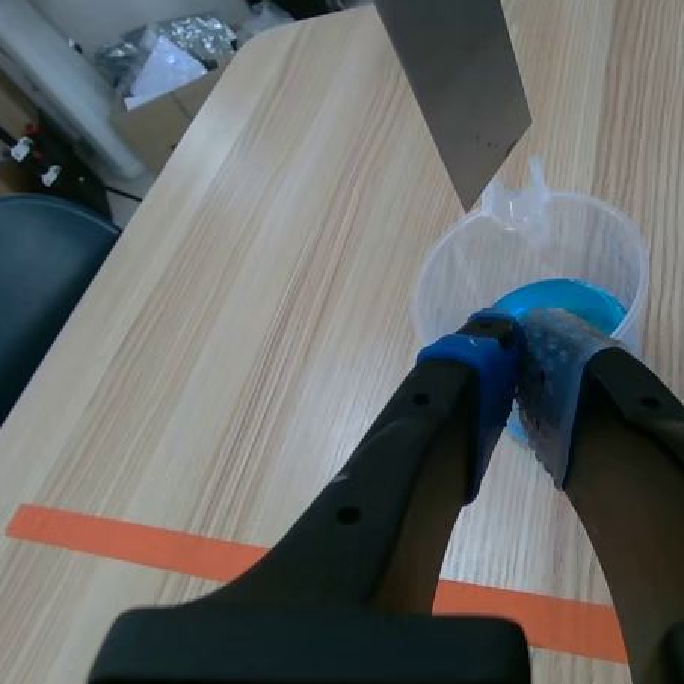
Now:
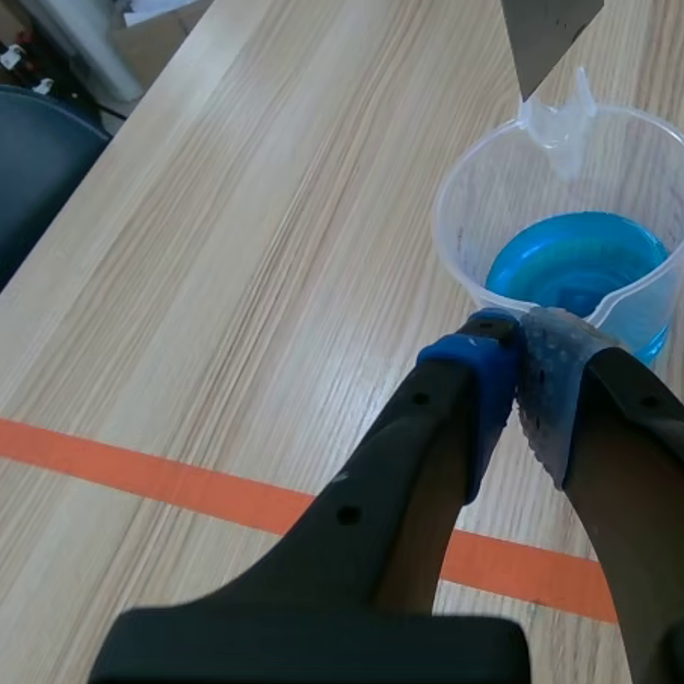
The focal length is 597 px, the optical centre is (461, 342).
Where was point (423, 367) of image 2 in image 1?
on the gripper
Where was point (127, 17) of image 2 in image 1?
[127, 101]
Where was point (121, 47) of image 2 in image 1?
[123, 129]
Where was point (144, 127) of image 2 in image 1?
[151, 220]
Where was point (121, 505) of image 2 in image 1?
[149, 579]
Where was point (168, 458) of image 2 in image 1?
[190, 532]
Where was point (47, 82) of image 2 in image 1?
[55, 169]
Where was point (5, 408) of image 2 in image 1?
[36, 495]
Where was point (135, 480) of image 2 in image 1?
[160, 556]
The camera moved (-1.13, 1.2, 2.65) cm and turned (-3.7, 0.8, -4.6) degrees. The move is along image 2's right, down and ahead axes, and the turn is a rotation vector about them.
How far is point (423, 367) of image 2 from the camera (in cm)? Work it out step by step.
In image 1: it moves with the camera, so can't triangulate
Depth ≈ 10.4 cm
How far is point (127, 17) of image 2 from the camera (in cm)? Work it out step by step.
In image 1: (127, 101)
Lens distortion: small
Corrected for the turn = (127, 101) rotated by (3.7, -0.8, 4.6) degrees = (128, 25)
Parallax in y = 25 - 17 = 8 px, too small to triangulate
Depth ≈ 178.4 cm
